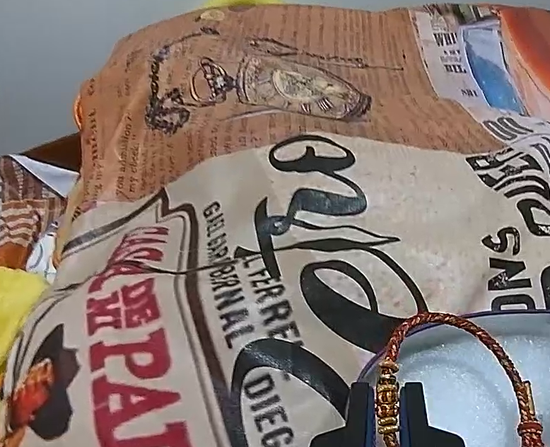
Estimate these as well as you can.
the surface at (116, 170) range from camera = 36.1 centimeters
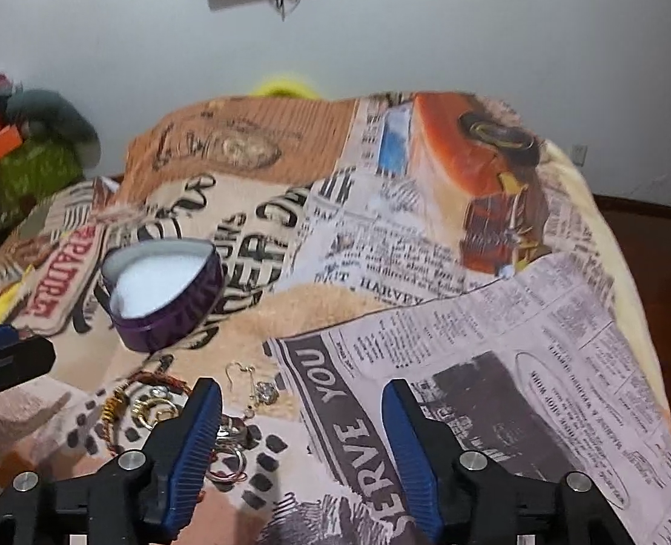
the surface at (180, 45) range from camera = 116.6 centimeters
